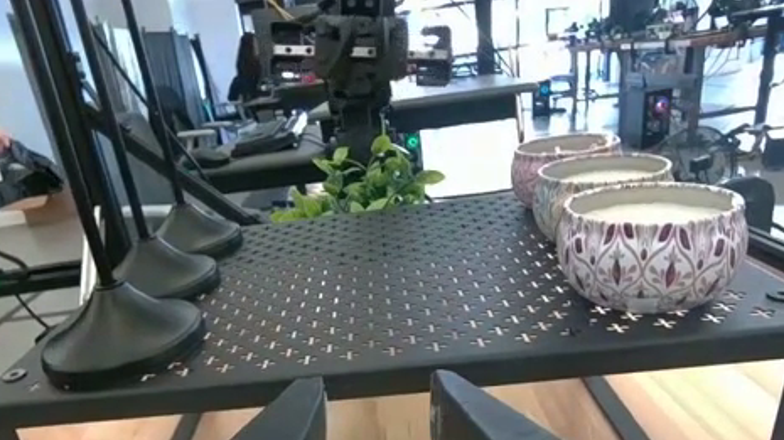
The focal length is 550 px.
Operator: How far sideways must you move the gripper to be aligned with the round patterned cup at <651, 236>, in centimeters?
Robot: right: 9.7
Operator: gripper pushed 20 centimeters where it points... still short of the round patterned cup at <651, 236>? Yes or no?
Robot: no
